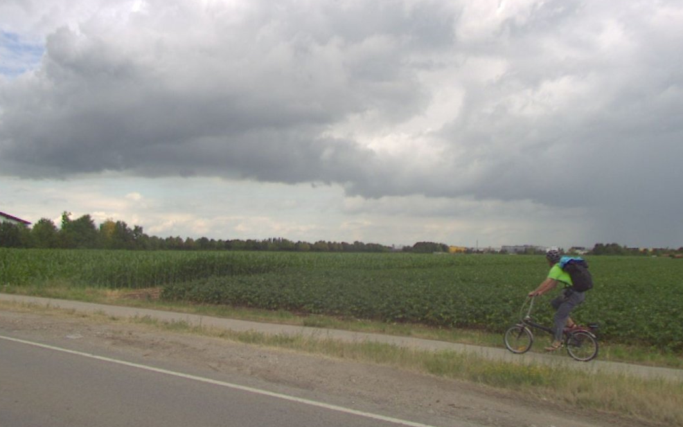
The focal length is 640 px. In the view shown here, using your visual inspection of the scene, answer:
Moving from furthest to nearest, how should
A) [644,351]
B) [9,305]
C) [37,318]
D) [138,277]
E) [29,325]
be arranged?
[138,277] > [9,305] > [37,318] > [29,325] > [644,351]

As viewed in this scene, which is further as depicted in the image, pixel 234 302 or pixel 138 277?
pixel 138 277

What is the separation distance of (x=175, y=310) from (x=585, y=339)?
1125 cm

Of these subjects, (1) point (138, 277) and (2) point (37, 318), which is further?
(1) point (138, 277)

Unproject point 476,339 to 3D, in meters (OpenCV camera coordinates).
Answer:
(2.60, 2.39, 12.81)

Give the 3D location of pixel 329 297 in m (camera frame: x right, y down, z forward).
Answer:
(-0.35, 2.15, 16.86)

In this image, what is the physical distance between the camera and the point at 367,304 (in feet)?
50.7

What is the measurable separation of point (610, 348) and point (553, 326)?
2.94 ft

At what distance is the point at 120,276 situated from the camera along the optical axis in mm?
26354

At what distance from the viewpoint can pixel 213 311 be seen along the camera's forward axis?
56.7ft

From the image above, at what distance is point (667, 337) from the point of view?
1163cm

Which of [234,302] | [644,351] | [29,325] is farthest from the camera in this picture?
[234,302]

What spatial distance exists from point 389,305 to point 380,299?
3.26 ft

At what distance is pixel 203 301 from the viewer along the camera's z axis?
1854 cm

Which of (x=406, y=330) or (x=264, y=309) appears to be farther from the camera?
(x=264, y=309)

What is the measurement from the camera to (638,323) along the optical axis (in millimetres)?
12127

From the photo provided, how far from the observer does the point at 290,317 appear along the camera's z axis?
52.0 ft

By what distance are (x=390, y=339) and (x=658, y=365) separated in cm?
452

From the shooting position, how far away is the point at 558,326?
10.9 m

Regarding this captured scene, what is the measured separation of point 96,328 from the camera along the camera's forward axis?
11776mm

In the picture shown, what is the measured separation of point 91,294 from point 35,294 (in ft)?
6.60

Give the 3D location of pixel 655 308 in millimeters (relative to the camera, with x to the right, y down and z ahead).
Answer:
(6312, 1883, 13643)

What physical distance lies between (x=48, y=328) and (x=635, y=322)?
1119cm
